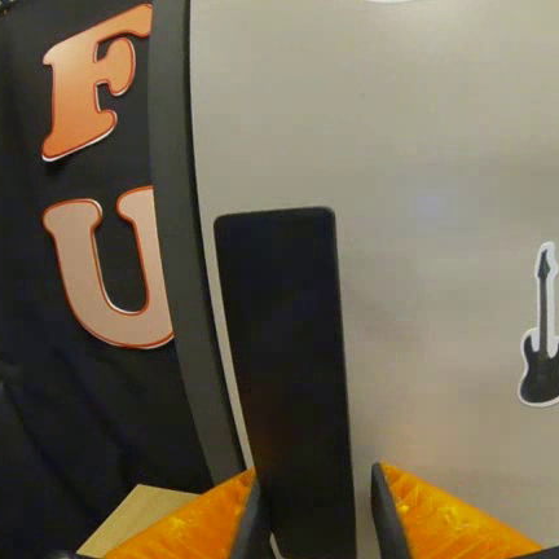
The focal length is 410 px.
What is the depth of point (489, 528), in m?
0.086
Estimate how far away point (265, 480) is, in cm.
12.2
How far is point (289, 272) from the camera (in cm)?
10.5
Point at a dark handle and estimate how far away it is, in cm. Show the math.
Pixel: (286, 374)
Edge pixels: (238, 391), (346, 384)
Span in pixels = √((346 - 238)² + (391 - 384)²) = 108 px
Physical span ≈ 3.1 cm
Distance = focal length · physical span / span in pixels = 410 · 3.1 / 108 = 11.8 cm
